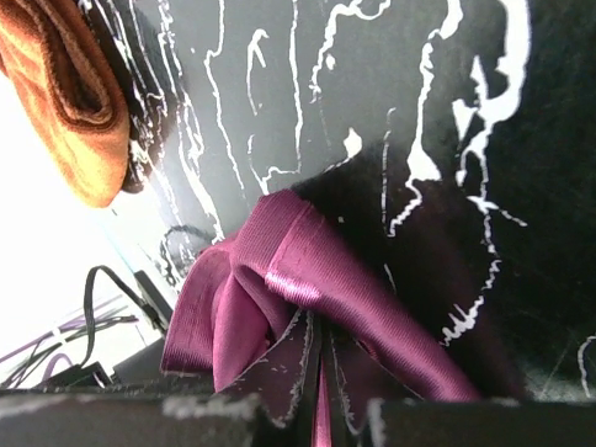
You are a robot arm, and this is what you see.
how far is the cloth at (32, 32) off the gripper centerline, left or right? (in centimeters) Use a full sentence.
I need to move sideways to line up with the cloth at (32, 32), and the move is 13.4 cm left.

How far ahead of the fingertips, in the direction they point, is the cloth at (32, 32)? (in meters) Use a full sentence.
The approach depth from the fingertips to the cloth at (32, 32) is about 0.138 m.

